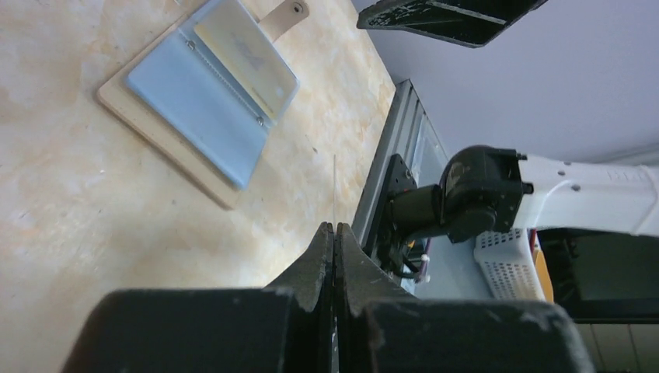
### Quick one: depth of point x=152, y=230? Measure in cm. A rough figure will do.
19 cm

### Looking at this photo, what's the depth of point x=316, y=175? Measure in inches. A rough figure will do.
13 in

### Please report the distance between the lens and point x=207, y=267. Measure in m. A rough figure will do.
0.21 m

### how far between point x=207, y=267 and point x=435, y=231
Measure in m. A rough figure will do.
0.26 m

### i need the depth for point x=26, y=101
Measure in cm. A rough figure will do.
15 cm

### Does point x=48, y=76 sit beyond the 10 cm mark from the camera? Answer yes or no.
yes

